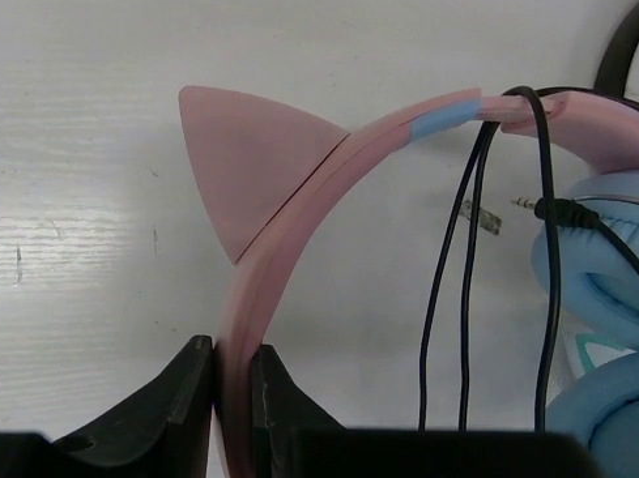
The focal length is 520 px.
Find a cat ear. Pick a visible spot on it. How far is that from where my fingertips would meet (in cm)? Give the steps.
Where the fingertips would meet: at (231, 352), depth ≈ 14.9 cm
Cat ear: at (256, 146), depth ≈ 13.9 cm
Forward = object depth - fingertip depth = 13.9 - 14.9 = -1.0 cm
Right of the fingertips ≈ 0.7 cm
Down from the fingertips ≈ -5.7 cm
Distance = √(forward² + right² + down²) = √((-1.0)² + 0.7² + (-5.7)²) = 5.8 cm
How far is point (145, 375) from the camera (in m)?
0.26
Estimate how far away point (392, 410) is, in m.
0.29
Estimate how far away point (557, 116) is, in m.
0.15
